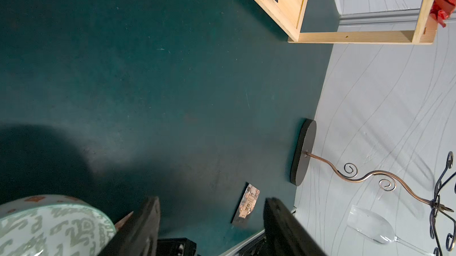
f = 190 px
### what's the in-plane offset to the round patterned bowl at (40,236) from the tool tip's line
Reply in plain English.
Aligning the claw with the round patterned bowl at (40,236) in the gripper's own frame takes 14.7cm to the left and 8.2cm down.

### Does the TCP fall short of the round patterned bowl at (40,236) after 6.2cm along its heading? Reply YES or NO.
NO

